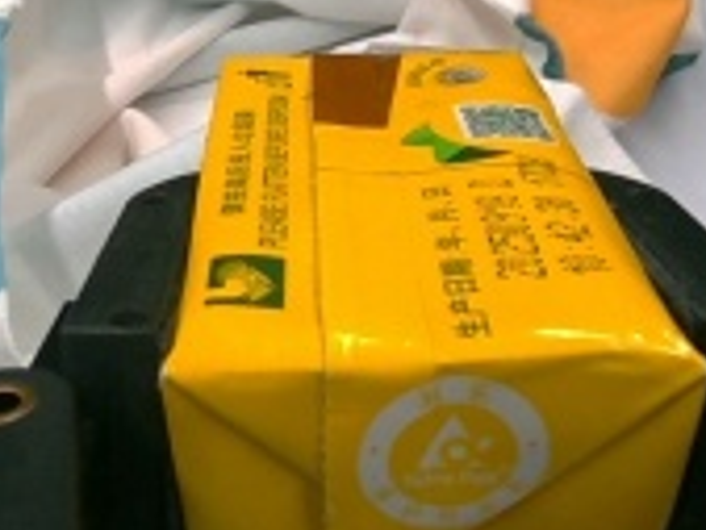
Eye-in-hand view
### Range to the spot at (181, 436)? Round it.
6 cm

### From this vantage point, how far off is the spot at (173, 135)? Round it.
33 cm

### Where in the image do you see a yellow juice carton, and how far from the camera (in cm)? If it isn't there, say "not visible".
(415, 323), 6 cm

